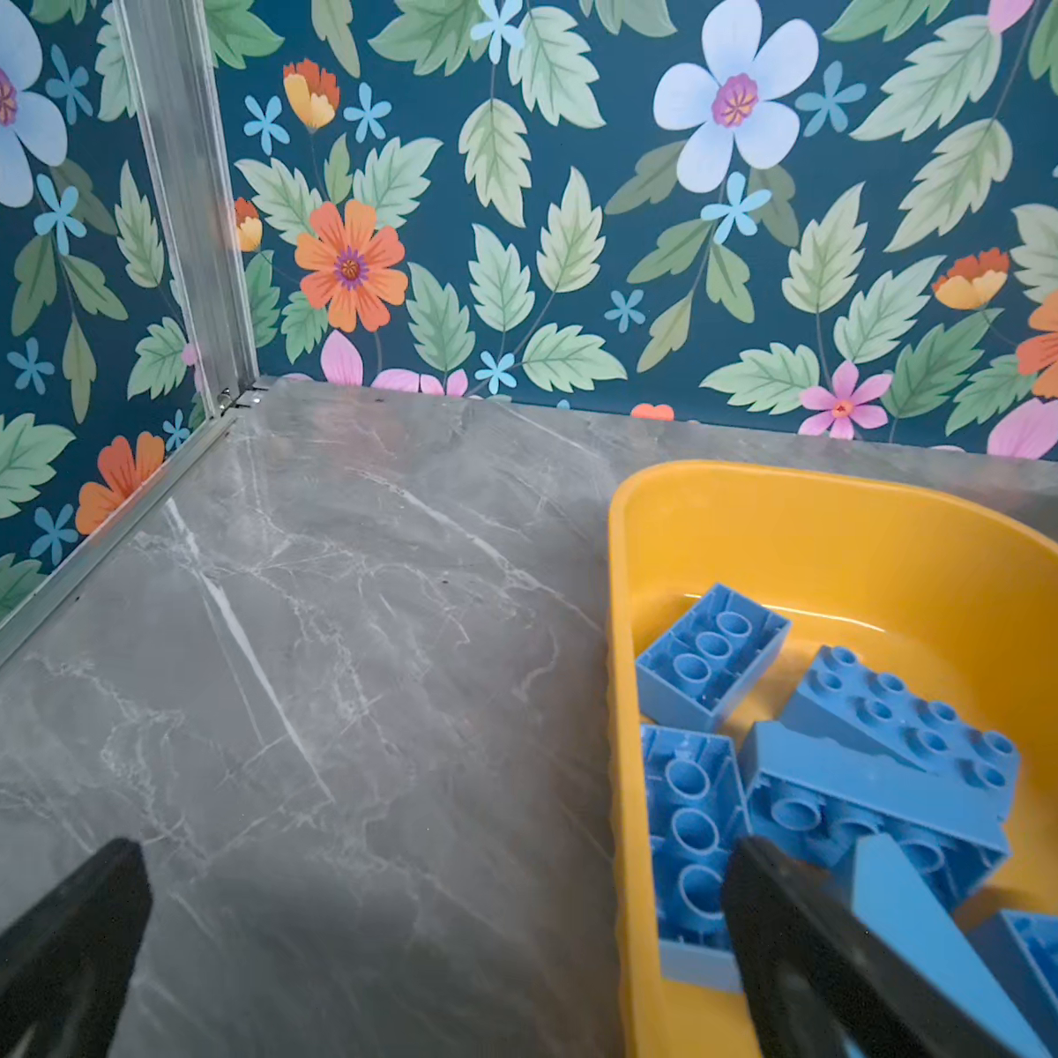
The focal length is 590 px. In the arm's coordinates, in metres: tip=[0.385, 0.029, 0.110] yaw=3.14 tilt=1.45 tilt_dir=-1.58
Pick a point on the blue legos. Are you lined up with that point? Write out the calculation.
Blue legos: at (892, 733)
Spot straight below the gripper: below the image
Error right in the image ≈ 0.156 m
Error up in the image ≈ 0.078 m
Image right, in the arm's axes = (cos(yaw), sin(yaw)) = (cos(3.14), sin(3.14)) = (-1.000, 0.002)
Image up, in the arm's axes = (-sin(yaw), cos(yaw)) = (-0.002, -1.000)
Move = error right × image right + error up × image up = 0.156 × (-1.000, 0.002) + 0.078 × (-0.002, -1.000) = (-0.156, -0.078) m
New position = tip + move = (0.385, 0.029) + (-0.156, -0.078) = (0.229, -0.049) m
Distance to move = √((-0.156)² + (-0.078)²) = 0.174 m
Lined up (within 0.02 m)? 0.174 ≥ 0.02, so no
